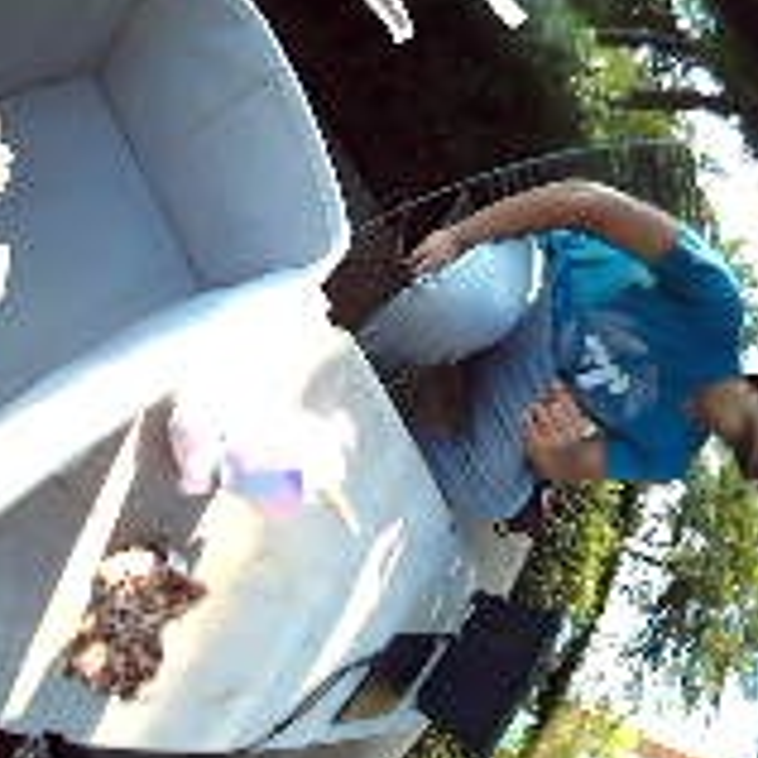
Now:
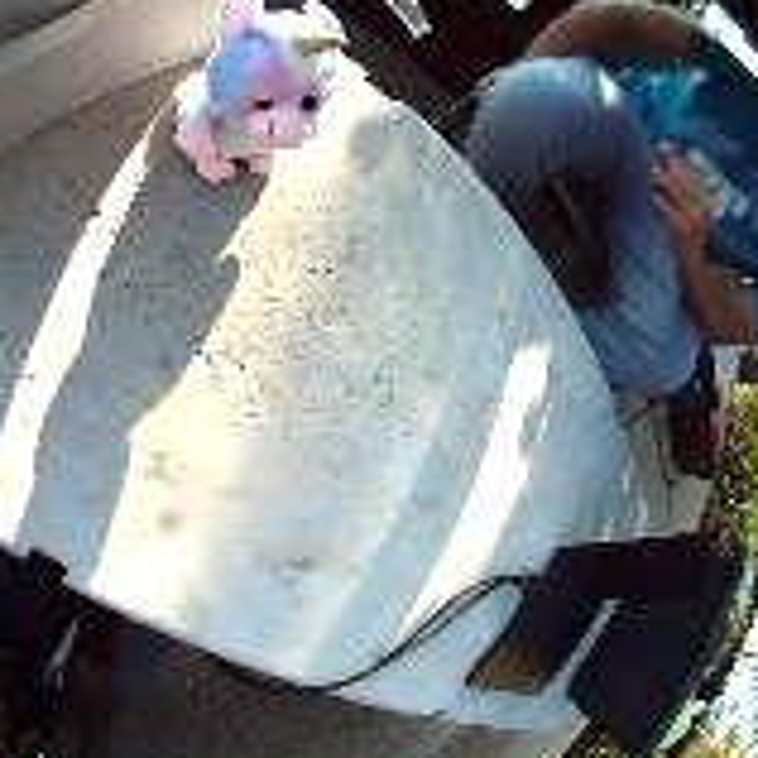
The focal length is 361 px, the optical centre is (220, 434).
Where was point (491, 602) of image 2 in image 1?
[347, 678]
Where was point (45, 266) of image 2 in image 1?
[49, 560]
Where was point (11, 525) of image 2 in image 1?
[26, 722]
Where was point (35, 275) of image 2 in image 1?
[40, 568]
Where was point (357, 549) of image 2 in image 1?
[264, 678]
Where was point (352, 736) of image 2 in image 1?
hidden
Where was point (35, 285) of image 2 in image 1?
[40, 575]
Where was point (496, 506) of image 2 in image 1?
[353, 626]
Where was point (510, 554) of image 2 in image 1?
[360, 648]
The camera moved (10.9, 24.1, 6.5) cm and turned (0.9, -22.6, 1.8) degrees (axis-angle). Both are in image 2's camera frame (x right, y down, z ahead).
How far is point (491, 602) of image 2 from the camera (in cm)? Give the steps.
In image 1: (347, 678)
Lens distortion: too large to triangulate
Depth: about 38.4 cm
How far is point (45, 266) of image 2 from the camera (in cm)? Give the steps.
In image 1: (49, 560)
Lens distortion: too large to triangulate
Depth: about 24.4 cm
